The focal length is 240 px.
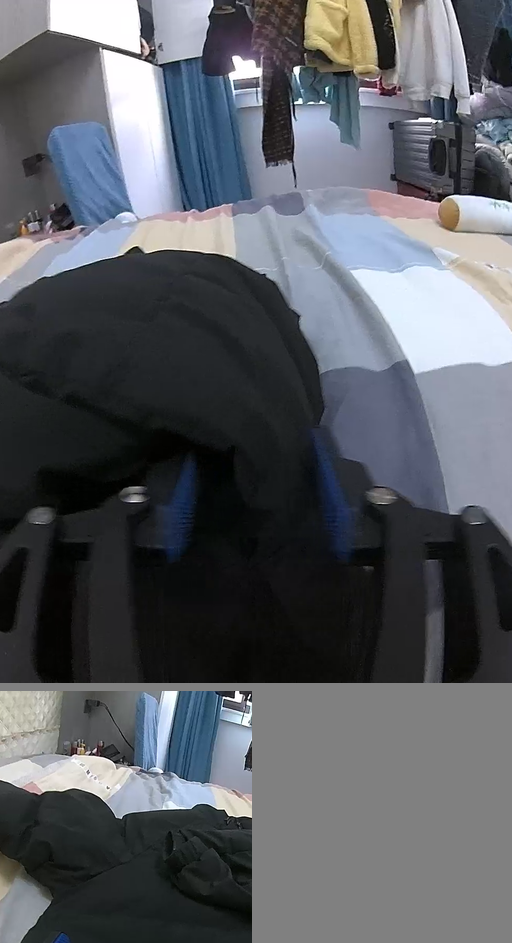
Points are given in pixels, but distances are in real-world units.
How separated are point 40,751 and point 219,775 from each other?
1.686m

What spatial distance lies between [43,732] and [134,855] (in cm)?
85.3

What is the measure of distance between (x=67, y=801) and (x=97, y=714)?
122.4cm

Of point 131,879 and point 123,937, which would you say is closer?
point 123,937

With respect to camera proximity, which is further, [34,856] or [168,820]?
[168,820]

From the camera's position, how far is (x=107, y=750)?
1.297 metres

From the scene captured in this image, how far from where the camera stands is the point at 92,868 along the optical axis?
0.290 m

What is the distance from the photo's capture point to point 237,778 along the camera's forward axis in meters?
2.088

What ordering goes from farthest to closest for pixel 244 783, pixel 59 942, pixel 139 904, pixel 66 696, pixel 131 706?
pixel 244 783, pixel 131 706, pixel 66 696, pixel 139 904, pixel 59 942

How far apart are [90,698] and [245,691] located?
109.7 cm

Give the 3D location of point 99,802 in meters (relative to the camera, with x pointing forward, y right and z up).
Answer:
(0.387, -0.043, 0.024)

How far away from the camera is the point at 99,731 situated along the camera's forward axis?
1429 millimetres

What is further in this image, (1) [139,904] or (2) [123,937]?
(1) [139,904]

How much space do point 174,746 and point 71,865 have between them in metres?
1.940

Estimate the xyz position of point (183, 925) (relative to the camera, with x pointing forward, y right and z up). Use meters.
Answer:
(0.215, 0.055, -0.106)

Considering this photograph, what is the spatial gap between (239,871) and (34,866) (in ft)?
0.826

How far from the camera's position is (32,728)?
0.891 metres

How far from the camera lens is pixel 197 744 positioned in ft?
6.523

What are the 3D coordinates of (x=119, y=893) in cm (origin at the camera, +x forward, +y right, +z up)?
(25.8, -0.9, -8.5)

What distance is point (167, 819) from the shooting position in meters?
0.437

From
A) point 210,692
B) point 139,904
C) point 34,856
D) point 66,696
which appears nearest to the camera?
point 139,904

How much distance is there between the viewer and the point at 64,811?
0.327 metres

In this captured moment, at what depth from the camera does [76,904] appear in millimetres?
247
